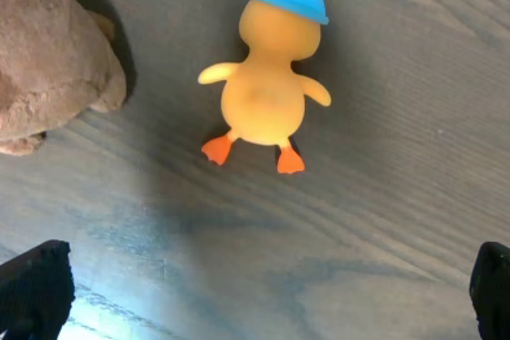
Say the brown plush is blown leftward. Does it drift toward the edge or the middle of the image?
The edge.

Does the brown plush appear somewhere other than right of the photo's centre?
Yes.

